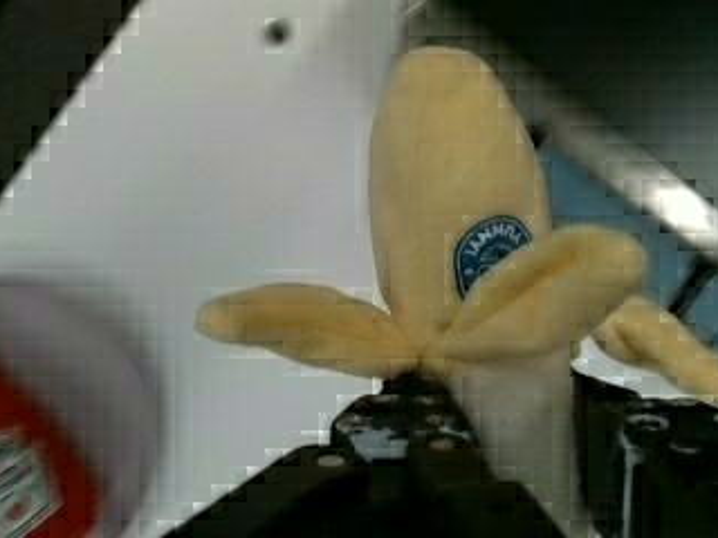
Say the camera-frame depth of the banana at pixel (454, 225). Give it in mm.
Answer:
About 160 millimeters from the camera.
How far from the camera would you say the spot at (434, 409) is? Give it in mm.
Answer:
132 millimeters, roughly.
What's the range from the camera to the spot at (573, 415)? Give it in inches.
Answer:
Somewhere near 5.8 inches.
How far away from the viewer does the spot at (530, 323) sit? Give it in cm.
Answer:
13.9 centimeters or so.
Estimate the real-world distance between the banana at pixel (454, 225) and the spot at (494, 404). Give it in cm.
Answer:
Roughly 4.3 centimeters.
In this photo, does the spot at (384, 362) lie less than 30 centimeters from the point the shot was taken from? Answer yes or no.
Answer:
yes
